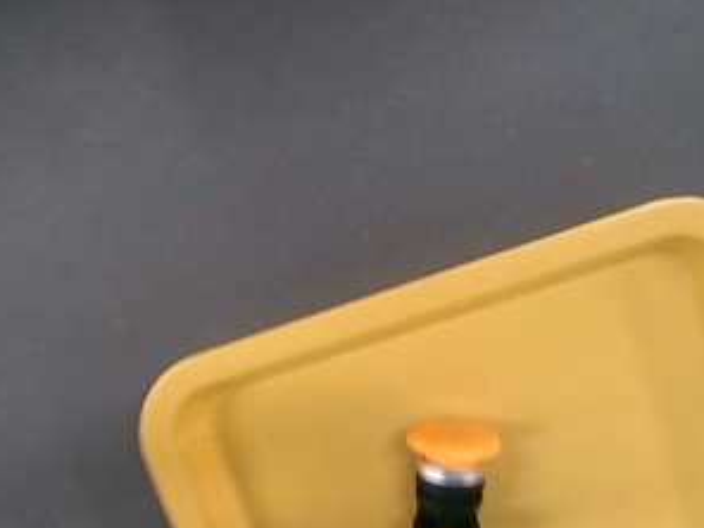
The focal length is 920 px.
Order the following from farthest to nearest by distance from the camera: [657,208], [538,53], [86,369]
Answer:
[86,369], [538,53], [657,208]

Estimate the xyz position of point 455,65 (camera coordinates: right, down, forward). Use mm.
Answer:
(41, -80, 393)

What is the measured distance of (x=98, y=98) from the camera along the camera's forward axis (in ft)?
1.337

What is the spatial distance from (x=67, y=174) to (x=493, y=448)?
223 millimetres

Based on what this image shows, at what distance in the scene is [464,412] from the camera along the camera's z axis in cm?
40.8

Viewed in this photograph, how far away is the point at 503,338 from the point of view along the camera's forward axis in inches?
15.81

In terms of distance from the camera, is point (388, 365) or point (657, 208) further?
point (388, 365)

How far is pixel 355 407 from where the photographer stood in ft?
1.348

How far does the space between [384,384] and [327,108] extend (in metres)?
0.121

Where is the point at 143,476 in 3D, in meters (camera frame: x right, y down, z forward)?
(-0.100, 0.102, 0.429)

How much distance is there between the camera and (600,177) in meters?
0.393

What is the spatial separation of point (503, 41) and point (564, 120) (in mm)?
40

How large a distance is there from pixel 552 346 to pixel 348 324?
3.55 inches

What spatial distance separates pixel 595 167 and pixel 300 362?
147 mm

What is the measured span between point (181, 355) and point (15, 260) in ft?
0.295

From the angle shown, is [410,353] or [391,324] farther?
[410,353]

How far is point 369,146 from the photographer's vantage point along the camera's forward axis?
0.400m

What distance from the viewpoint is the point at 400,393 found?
0.409 meters

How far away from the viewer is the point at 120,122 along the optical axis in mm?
408

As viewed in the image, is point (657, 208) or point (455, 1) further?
point (455, 1)

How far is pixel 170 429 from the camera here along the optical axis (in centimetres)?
38.7

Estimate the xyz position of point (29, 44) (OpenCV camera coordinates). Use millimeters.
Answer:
(-142, -97, 407)

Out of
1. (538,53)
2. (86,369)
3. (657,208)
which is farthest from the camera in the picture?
(86,369)
